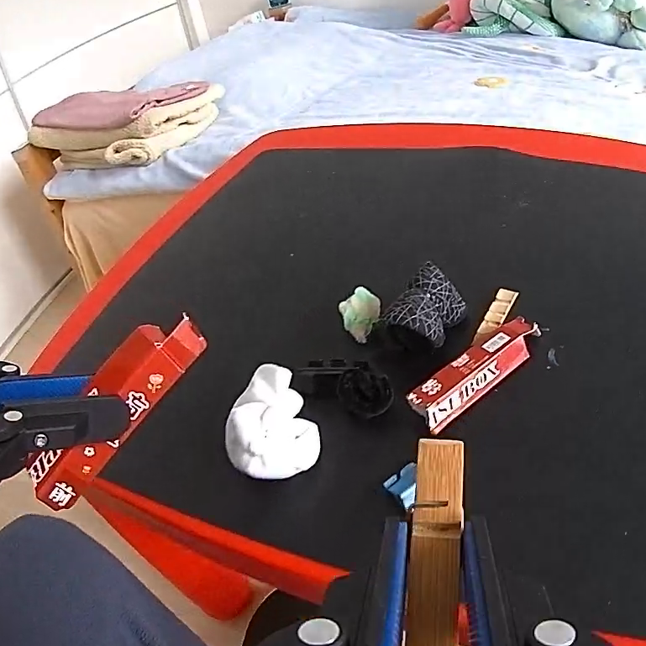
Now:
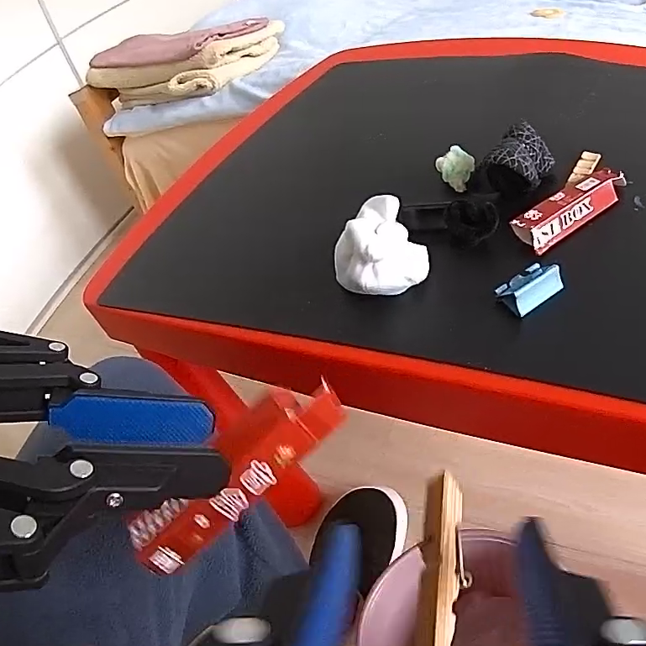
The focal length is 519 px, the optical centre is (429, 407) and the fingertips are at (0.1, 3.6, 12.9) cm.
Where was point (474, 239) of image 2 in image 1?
[367, 415]
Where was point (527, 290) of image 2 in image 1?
[418, 482]
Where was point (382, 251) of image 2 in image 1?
[264, 448]
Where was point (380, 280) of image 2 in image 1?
[267, 469]
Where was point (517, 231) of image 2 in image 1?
[413, 406]
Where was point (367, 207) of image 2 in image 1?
[258, 376]
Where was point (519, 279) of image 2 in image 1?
[411, 468]
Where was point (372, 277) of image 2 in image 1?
[259, 466]
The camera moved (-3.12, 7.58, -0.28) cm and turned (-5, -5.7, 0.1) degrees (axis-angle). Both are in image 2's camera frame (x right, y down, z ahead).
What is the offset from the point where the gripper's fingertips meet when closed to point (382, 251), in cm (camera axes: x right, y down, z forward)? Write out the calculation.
In image 1: (264, 448)
Lens distortion: small
With the camera's turn undone = (264, 448) rotated by (5, 5.7, -0.1) degrees = (320, 402)
Parallax in y = 402 - 251 = 151 px
Pixels from centre = 402 - 407 = -5 px
Depth = (focal length * move down - pixels from centre * move ahead) / parallax = (519 * 7.58 - (-5) * (-0.28)) / 151 = (3934.02 - 1.4) / 151 = 3932.62 / 151 = 26.0 cm
Right of the camera ~ -2.4 cm
Down from the camera ~ -8.1 cm
From the fingertips = (right, down, depth) - fingertips = (-2.4, -8.1, 26.0) - (0.1, 3.6, 12.9) = (-2.5, -11.7, 13.1) cm
Between the fingers? no
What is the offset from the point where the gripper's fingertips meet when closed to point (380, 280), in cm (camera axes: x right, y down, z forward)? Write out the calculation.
In image 1: (267, 469)
Lens distortion: small
With the camera's turn undone = (267, 469) rotated by (5, 5.7, -0.1) degrees = (323, 423)
Parallax in y = 423 - 280 = 143 px
Pixels from centre = 423 - 407 = 16 px
Depth = (focal length * move down - pixels from centre * move ahead) / parallax = (519 * 7.58 - 16 * (-0.28)) / 143 = (3934.02 - (-4.48)) / 143 = 3938.5 / 143 = 27.5 cm
Right of the camera ~ -2.6 cm
Down from the camera ~ -6.9 cm
From the fingertips = (right, down, depth) - fingertips = (-2.6, -6.9, 27.5) - (0.1, 3.6, 12.9) = (-2.7, -10.5, 14.6) cm
Between the fingers? no
